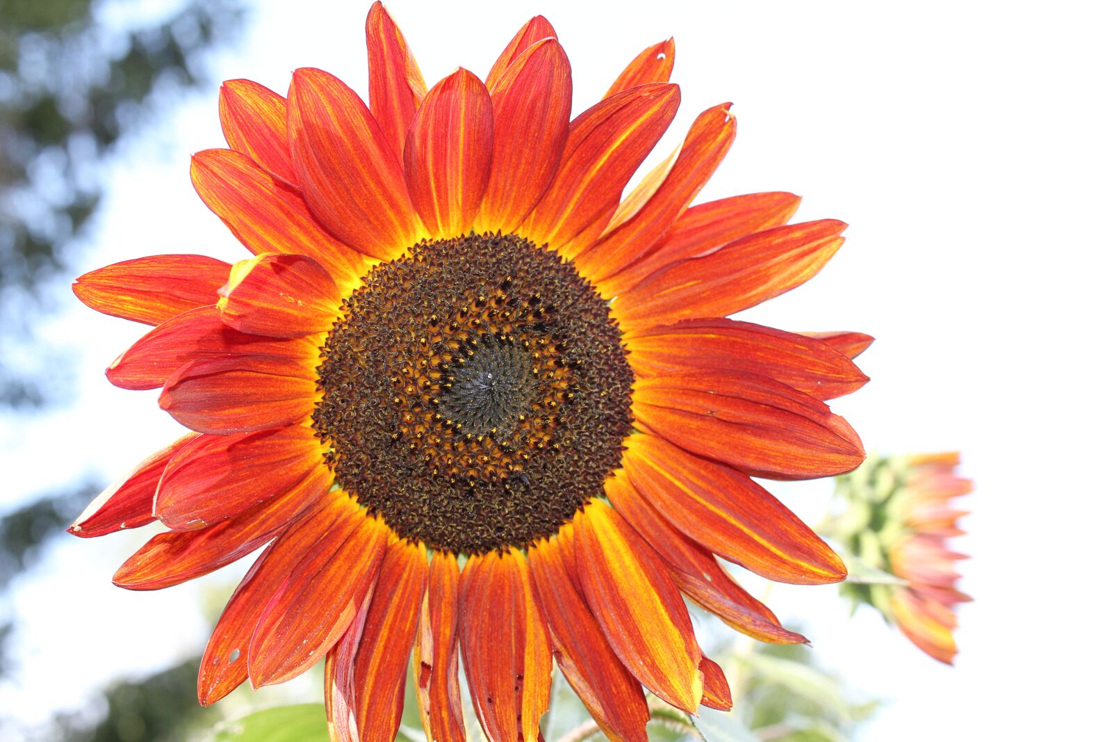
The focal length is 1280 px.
The longest visible dimension of the orange petal located at (745, 354) is 1.9 in.
The actual distance between the orange petal located at (745, 354) and the dark spiral at center located at (474, 393) is close to 2.2 in.
The true width of the dark spiral at center is 2.6 in.
